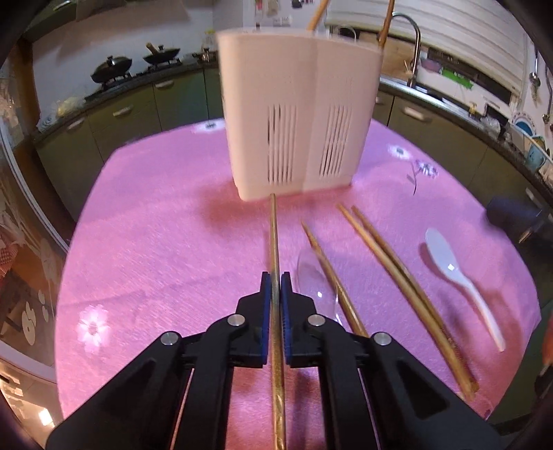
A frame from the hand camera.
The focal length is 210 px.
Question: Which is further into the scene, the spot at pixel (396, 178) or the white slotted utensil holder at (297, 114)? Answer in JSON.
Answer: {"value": "spot at pixel (396, 178)"}

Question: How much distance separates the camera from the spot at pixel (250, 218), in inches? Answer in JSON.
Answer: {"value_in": 7.8}

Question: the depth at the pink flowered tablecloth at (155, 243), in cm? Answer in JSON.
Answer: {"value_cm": 17.5}

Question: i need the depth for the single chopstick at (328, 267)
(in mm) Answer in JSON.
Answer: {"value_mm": 161}

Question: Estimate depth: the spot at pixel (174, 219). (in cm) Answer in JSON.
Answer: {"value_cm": 19.5}

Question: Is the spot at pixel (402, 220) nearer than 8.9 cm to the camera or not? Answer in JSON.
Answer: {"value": false}

